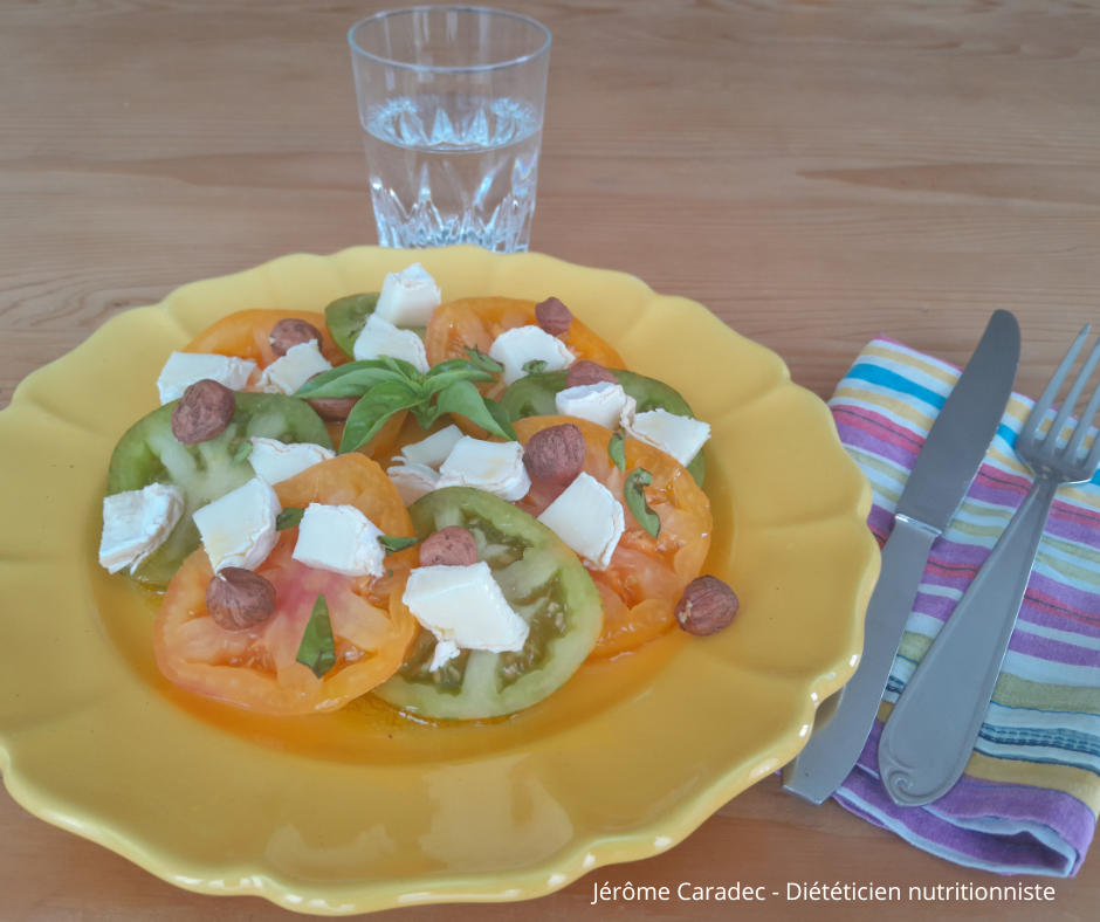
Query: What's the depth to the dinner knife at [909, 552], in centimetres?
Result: 39.1 cm
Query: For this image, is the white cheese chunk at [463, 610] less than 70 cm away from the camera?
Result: yep
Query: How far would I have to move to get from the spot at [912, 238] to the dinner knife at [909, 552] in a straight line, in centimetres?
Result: 25.4 cm
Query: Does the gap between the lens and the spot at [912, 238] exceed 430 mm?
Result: yep
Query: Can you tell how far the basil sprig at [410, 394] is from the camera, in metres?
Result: 0.388 m
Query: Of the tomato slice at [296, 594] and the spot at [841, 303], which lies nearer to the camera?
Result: the tomato slice at [296, 594]
